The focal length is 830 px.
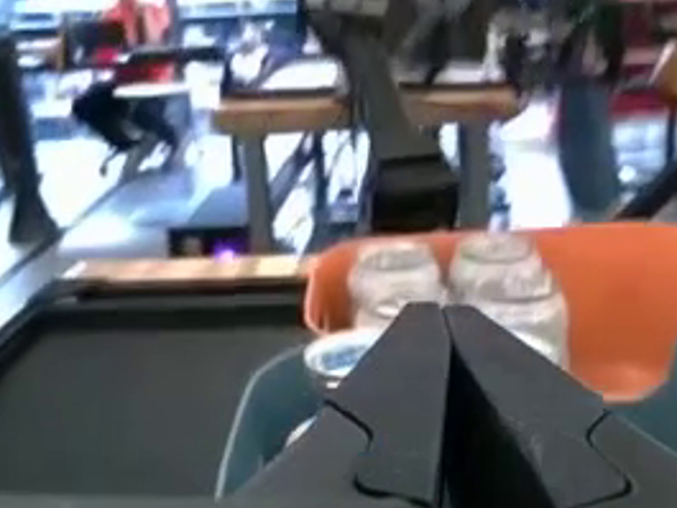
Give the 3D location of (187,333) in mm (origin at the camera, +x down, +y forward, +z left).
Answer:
(74, 795, 142)

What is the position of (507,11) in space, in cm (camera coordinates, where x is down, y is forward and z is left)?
(-15.5, 51.7, -10.8)

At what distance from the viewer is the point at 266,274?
889 mm

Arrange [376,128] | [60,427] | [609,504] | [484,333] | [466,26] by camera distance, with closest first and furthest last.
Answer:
[609,504], [484,333], [466,26], [60,427], [376,128]

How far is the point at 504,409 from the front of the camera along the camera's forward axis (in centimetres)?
7.6

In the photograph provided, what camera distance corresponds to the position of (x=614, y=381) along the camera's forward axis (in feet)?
2.023

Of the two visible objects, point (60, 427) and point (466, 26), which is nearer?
point (466, 26)

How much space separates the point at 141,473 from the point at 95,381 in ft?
0.526

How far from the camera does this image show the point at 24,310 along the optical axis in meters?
0.847

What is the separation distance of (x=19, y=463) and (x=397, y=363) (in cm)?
58.7

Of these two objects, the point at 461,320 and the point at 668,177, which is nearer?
the point at 461,320

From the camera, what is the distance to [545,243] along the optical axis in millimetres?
615

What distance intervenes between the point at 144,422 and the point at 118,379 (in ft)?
0.285

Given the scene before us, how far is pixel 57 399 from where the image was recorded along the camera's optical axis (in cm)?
69.5

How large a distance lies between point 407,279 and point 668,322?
20.4cm

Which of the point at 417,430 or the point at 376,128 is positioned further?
the point at 376,128

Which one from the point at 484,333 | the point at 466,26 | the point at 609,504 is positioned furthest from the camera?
the point at 466,26

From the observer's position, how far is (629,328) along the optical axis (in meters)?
0.619

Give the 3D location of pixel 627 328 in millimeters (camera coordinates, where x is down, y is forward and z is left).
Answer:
(55, 619, -218)

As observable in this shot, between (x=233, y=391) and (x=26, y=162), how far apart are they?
11.579ft

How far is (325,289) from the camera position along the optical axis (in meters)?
0.575

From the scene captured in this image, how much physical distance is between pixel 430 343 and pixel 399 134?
0.680 meters

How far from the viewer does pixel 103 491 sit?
22.30 inches
